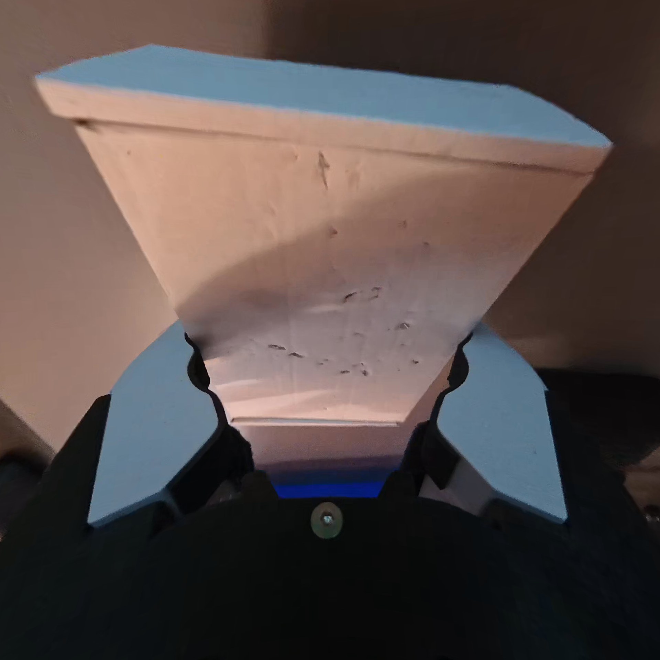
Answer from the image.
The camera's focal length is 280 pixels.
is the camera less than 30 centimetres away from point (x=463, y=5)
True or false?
true
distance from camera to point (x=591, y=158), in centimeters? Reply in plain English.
Along the camera's viewing axis, point (x=591, y=158) is 5 centimetres out.
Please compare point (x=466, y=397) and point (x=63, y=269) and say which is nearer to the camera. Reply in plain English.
Of point (x=466, y=397) and point (x=63, y=269), the shallower in depth is point (x=466, y=397).
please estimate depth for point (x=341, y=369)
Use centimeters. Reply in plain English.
The camera is separated from point (x=341, y=369) by 12 centimetres.
